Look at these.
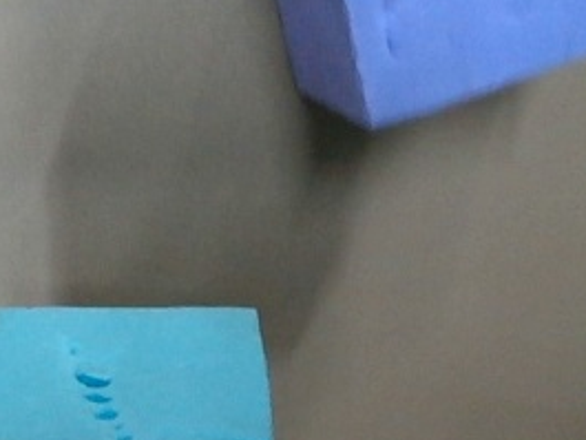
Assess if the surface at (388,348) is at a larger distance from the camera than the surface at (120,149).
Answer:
Yes
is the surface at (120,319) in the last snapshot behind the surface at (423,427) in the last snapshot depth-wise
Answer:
No
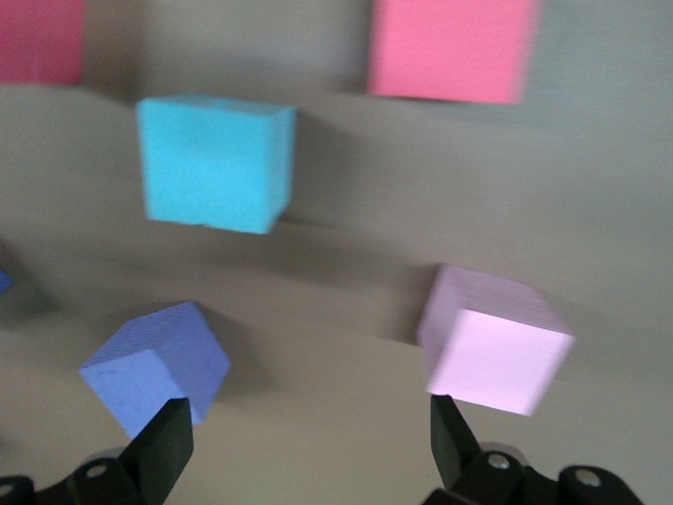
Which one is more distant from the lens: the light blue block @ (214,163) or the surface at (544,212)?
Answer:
Out of the light blue block @ (214,163) and the surface at (544,212), the one further from the camera is the surface at (544,212).
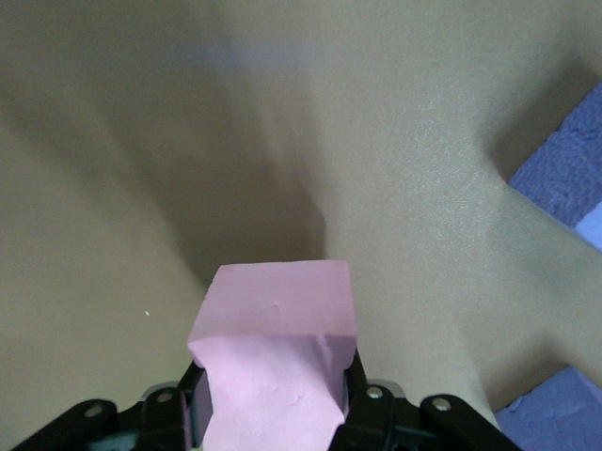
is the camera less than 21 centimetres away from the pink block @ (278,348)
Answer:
Yes
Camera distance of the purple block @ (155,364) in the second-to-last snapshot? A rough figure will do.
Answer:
The camera is separated from the purple block @ (155,364) in the second-to-last snapshot by 26 centimetres.
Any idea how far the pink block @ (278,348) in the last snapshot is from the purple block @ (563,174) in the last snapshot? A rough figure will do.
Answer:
The purple block @ (563,174) in the last snapshot lies at a distance from the pink block @ (278,348) in the last snapshot of about 14 centimetres.
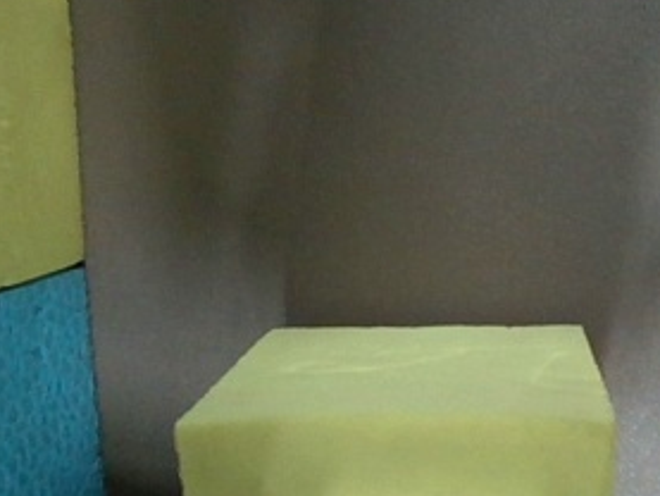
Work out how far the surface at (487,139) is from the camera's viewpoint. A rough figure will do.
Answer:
The depth at the surface at (487,139) is 19 centimetres.
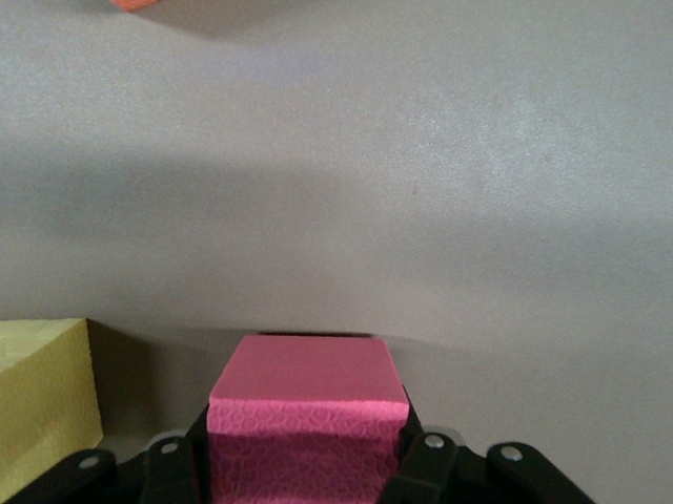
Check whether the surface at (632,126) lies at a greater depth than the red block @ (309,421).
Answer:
Yes
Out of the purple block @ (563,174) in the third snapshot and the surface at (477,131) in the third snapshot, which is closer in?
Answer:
Weighing the purple block @ (563,174) in the third snapshot against the surface at (477,131) in the third snapshot for camera distance, the nearer is the purple block @ (563,174) in the third snapshot.
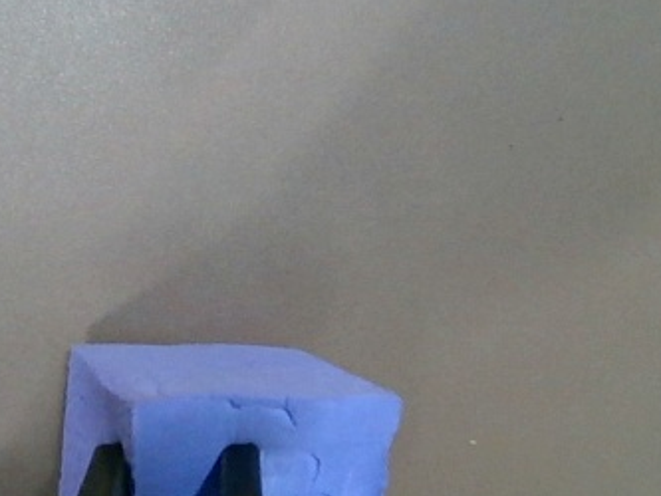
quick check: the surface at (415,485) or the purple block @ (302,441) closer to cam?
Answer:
Of the surface at (415,485) and the purple block @ (302,441), the shallower in depth is the purple block @ (302,441).
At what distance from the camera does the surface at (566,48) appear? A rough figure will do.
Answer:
The surface at (566,48) has a depth from the camera of 23 centimetres.
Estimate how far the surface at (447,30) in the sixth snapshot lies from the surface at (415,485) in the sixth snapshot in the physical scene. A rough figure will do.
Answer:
The vector from the surface at (415,485) in the sixth snapshot to the surface at (447,30) in the sixth snapshot has a length of 13 centimetres.
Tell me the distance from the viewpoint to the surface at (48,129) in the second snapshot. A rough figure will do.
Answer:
In camera coordinates, the surface at (48,129) in the second snapshot has a depth of 26 centimetres.
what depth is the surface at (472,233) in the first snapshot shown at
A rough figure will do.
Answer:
From the lens, the surface at (472,233) in the first snapshot shown is about 24 centimetres away.
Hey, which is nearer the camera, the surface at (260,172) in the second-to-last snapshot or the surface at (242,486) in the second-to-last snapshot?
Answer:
Of the surface at (242,486) in the second-to-last snapshot and the surface at (260,172) in the second-to-last snapshot, the one nearer the lens is the surface at (242,486) in the second-to-last snapshot.
